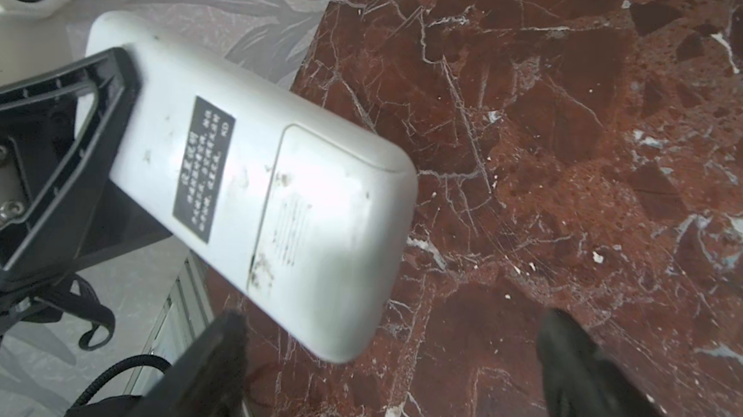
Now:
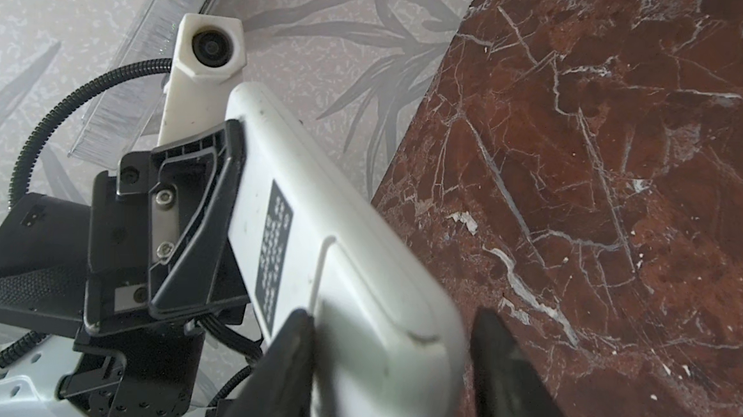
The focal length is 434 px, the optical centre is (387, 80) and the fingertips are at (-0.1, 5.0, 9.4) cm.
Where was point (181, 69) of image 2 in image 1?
out of view
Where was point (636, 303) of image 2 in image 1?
[492, 219]
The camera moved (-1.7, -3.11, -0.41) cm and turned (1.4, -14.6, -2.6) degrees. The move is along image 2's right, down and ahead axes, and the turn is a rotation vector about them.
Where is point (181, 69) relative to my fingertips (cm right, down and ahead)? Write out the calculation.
In image 1: out of view, so can't triangulate
Depth ~ 23.1 cm
Right of the camera = (x - centre x) * depth / focal length = (181 - 387) * 23.1 / 434 = -11.0 cm
Down from the camera = (y - centre y) * depth / focal length = (69 - 80) * 23.1 / 434 = -0.6 cm
From the fingertips = (right, down, depth) - fingertips = (-11.0, -0.6, 23.1) - (-0.1, 5.0, 9.4) = (-10.9, -5.6, 13.7) cm
If I closed now, would that point be between the fingertips? no
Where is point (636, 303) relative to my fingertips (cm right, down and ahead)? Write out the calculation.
In image 1: (492, 219)
Lens distortion: small, but non-square pixels can throw off triangulation
Depth ~ 28.6 cm
Right of the camera ~ 16.5 cm
Down from the camera ~ 13.8 cm
From the fingertips = (right, down, depth) - fingertips = (16.5, 13.8, 28.6) - (-0.1, 5.0, 9.4) = (16.6, 8.8, 19.2) cm
If I closed now, would that point be between the fingertips? no
